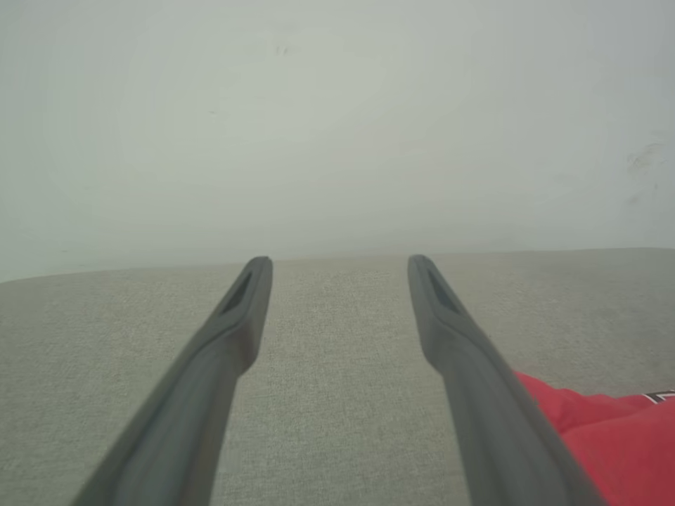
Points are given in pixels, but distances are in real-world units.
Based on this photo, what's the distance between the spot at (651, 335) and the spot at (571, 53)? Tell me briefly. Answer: Just about 49.1 centimeters.
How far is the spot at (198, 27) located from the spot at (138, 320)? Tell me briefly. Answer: Roughly 40.0 centimeters.
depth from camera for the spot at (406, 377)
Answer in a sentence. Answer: Its depth is about 26.7 centimeters.
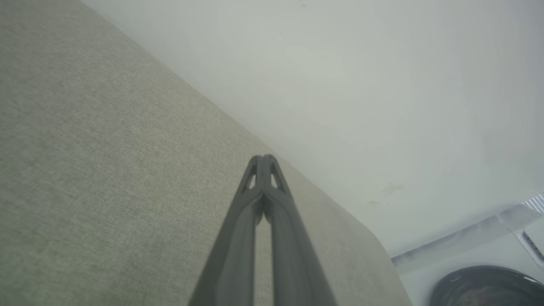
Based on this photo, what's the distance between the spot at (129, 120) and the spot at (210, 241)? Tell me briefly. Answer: Just about 15.3 centimeters.
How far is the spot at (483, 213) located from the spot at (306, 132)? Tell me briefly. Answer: Roughly 98.9 centimeters.
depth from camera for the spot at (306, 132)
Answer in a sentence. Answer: Its depth is about 66.8 centimeters.
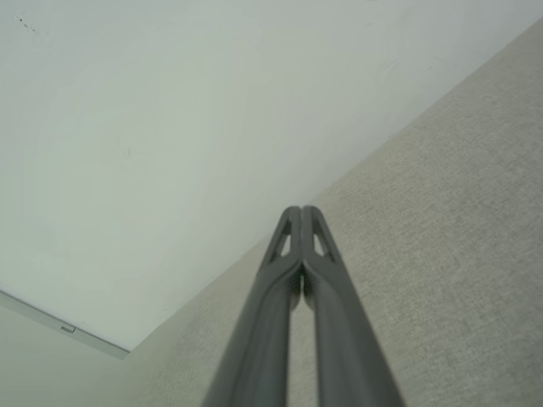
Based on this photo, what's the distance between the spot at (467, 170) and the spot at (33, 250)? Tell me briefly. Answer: Just about 96.2 centimeters.
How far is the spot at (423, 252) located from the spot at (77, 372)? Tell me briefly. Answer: Roughly 110.6 centimeters.
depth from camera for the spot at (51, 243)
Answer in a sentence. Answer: Its depth is about 80.7 centimeters.
